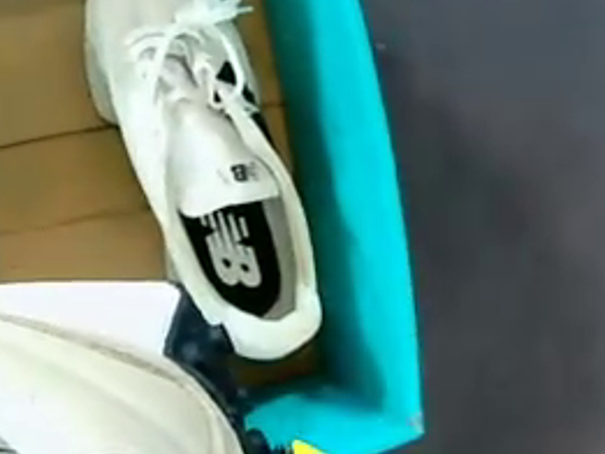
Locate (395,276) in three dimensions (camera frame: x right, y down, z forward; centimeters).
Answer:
(4.8, 2.5, 24.9)

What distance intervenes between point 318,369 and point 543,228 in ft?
0.89

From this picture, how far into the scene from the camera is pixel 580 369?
0.47 meters

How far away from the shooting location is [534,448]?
451 millimetres

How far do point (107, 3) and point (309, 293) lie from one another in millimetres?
221

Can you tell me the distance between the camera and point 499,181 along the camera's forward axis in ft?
1.44

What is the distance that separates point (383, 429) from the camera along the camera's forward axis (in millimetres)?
254

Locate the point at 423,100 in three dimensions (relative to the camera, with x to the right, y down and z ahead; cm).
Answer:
(10.8, -11.2, 41.6)

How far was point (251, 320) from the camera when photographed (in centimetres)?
24.7

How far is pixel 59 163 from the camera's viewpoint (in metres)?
0.32

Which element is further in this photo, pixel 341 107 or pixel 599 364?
pixel 599 364

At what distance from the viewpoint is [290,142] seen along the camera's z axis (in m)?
0.37

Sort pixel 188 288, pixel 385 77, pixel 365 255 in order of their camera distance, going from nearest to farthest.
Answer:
1. pixel 188 288
2. pixel 365 255
3. pixel 385 77

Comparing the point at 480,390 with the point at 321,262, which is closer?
the point at 321,262

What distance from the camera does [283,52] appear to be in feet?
1.16

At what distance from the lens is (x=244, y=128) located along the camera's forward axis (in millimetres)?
261

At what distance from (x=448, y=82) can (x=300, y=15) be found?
17.8cm

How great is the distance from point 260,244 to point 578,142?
38.5 cm

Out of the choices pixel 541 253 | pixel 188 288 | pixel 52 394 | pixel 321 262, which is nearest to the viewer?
pixel 52 394

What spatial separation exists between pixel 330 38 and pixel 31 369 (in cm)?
25.1

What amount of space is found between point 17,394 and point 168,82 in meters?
0.22

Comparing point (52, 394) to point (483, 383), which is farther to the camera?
point (483, 383)

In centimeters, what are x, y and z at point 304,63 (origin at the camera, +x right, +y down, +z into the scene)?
(0.3, -11.0, 31.7)
